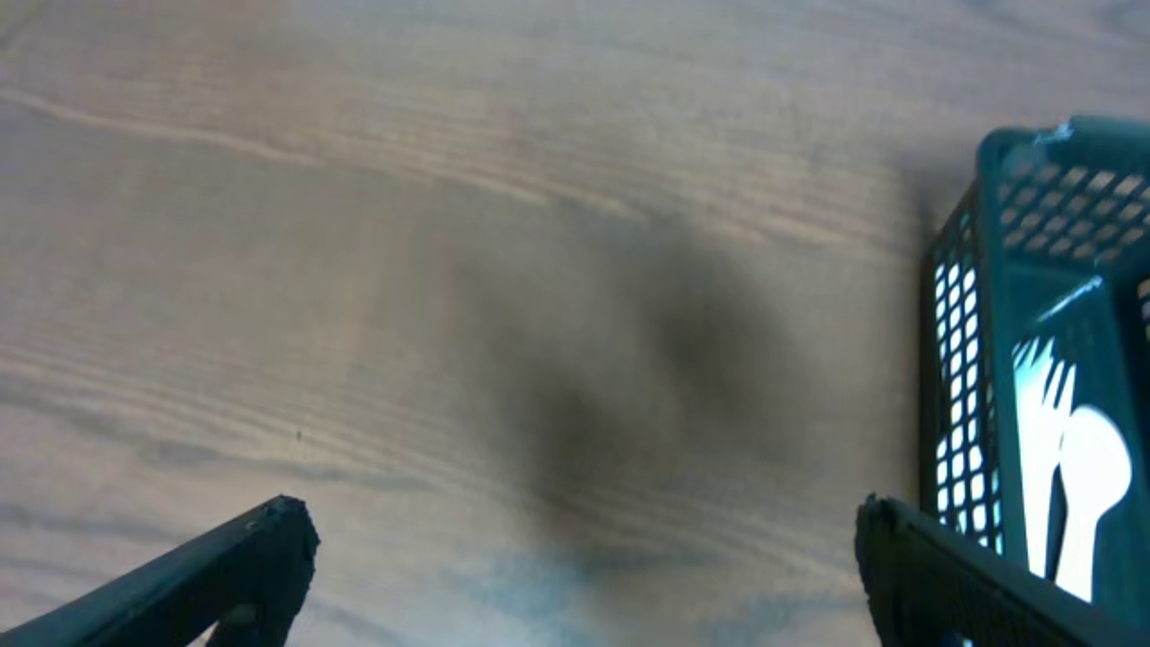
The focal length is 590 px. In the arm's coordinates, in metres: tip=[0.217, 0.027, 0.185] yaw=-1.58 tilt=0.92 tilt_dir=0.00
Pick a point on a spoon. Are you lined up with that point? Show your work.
Spoon: at (1096, 455)
Spot straight below the gripper: (584, 585)
Error right in the picture ≈ 0.253 m
Error up in the picture ≈ 0.058 m
Picture right, in the arm's axes = (cos(yaw), sin(yaw)) = (cos(-1.58), sin(-1.58)) = (-0.009, -1.000)
Picture up, in the arm's axes = (-sin(yaw), cos(yaw)) = (1.000, -0.009)
Move = error right × picture right + error up × picture up = 0.253 × (-0.009, -1.000) + 0.058 × (1.000, -0.009) = (0.056, -0.254) m
Target = tip + move = (0.217, 0.027) + (0.056, -0.254) = (0.273, -0.227) m
Length of the move = √(0.056² + (-0.254)²) = 0.260 m
Lined up (within 0.02 m)? 0.260 ≥ 0.02, so no
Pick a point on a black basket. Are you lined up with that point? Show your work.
Black basket: at (1035, 263)
Spot straight below the gripper: (584, 585)
Error right in the picture ≈ 0.254 m
Error up in the picture ≈ 0.165 m
Picture right, in the arm's axes = (cos(yaw), sin(yaw)) = (cos(-1.58), sin(-1.58)) = (-0.009, -1.000)
Picture up, in the arm's axes = (-sin(yaw), cos(yaw)) = (1.000, -0.009)
Move = error right × picture right + error up × picture up = 0.254 × (-0.009, -1.000) + 0.165 × (1.000, -0.009) = (0.163, -0.255) m
Target = tip + move = (0.217, 0.027) + (0.163, -0.255) = (0.380, -0.228) m
Length of the move = √(0.163² + (-0.255)²) = 0.303 m
Lined up (within 0.02 m)? 0.303 ≥ 0.02, so no
